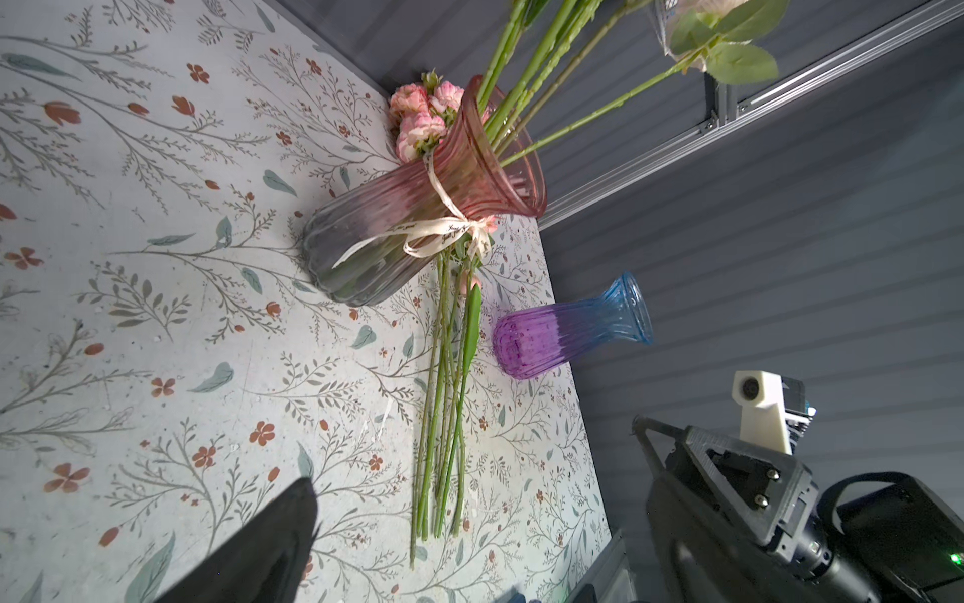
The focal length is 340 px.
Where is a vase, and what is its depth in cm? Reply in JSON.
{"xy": [544, 335], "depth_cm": 50.7}
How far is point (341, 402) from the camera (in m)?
0.310
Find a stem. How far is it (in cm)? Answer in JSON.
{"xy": [678, 68], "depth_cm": 29.0}
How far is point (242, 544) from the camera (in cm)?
6.9
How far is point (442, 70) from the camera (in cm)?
53.7
